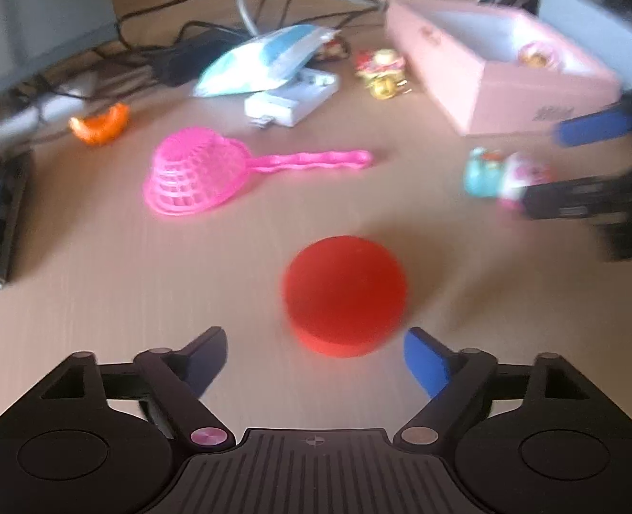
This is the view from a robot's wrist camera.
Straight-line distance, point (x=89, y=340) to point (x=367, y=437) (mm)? 196 mm
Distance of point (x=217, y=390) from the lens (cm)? 16.9 cm
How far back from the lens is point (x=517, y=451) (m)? 0.052 m
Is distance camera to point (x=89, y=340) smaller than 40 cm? Yep
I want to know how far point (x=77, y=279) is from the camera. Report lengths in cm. 21.2 cm
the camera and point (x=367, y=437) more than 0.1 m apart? Nope
